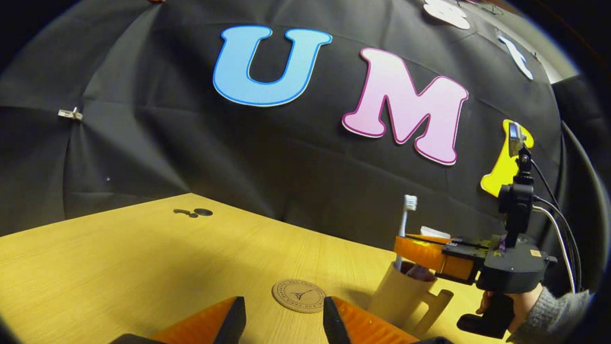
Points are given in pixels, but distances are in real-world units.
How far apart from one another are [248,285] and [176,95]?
2.128ft

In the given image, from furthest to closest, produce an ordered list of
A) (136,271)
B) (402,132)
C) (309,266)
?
(402,132) → (309,266) → (136,271)

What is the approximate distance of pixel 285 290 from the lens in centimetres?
29.4

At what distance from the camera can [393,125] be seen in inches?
21.92

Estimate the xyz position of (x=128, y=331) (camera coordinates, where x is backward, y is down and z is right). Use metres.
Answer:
(-0.107, 0.176, -0.181)

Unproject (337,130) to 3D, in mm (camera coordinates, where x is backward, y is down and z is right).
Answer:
(-576, -129, 86)

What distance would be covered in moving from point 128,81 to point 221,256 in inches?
29.13

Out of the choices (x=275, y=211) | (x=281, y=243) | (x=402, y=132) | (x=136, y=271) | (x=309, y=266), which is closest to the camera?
(x=136, y=271)

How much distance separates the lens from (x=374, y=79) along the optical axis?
1.769 ft

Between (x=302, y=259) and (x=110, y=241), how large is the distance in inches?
15.41

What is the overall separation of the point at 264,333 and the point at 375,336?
0.179 metres

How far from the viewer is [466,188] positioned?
0.562 m

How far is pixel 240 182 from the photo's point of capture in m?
0.645

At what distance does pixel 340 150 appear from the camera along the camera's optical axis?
0.588m

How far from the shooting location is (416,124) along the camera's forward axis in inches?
21.67

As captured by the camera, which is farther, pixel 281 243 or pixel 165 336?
pixel 281 243

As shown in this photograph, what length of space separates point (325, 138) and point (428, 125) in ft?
0.985

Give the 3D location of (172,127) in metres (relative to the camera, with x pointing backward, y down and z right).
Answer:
(-0.596, -0.177, -0.413)

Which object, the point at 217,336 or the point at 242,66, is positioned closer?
the point at 217,336

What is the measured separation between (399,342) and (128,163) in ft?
2.727

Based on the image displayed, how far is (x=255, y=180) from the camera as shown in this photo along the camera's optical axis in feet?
2.095

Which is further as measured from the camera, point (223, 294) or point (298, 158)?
point (298, 158)

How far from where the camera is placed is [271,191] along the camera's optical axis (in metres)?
0.640
